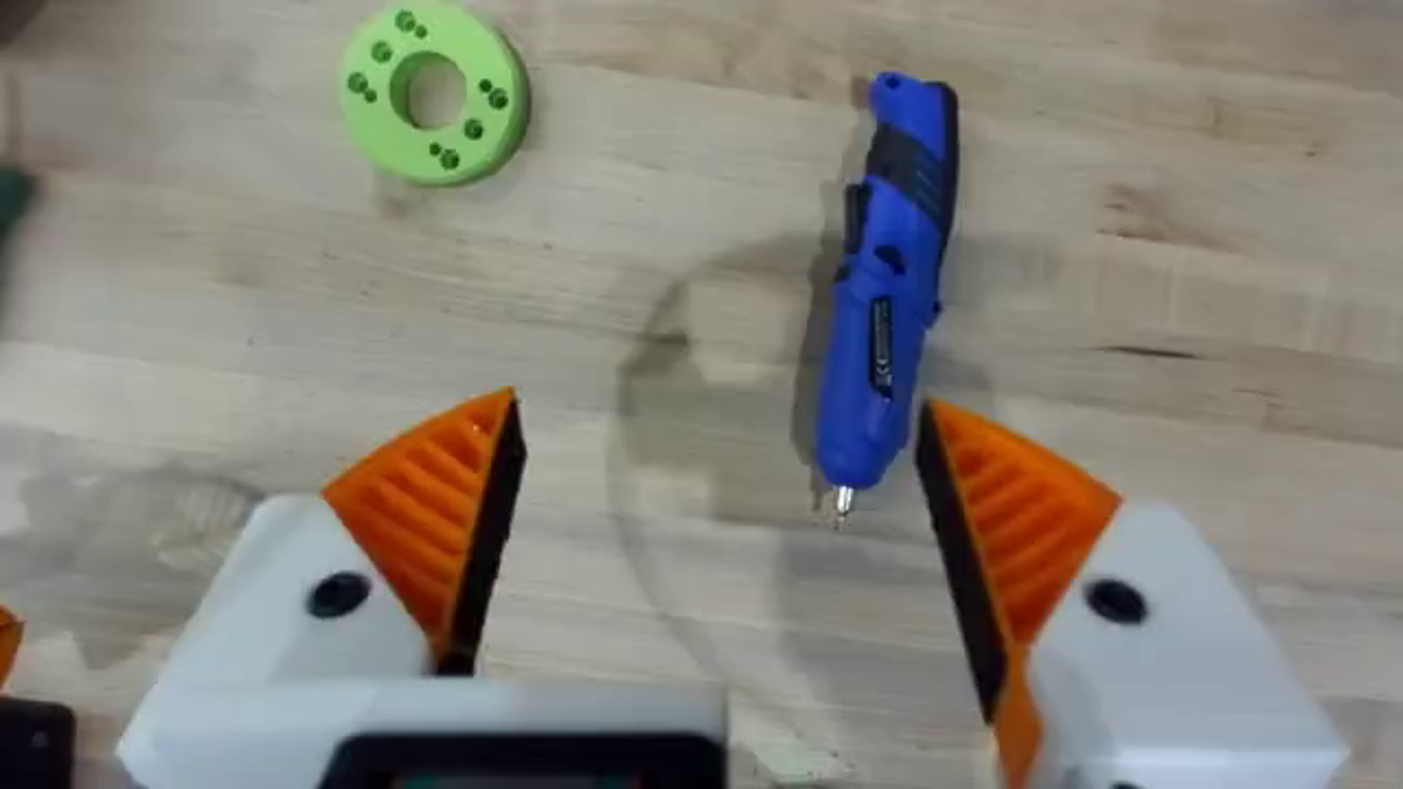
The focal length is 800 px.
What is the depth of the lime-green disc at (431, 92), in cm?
37.7
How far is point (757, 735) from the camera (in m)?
0.447
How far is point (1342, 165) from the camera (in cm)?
42.0
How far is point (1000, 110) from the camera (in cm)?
41.5
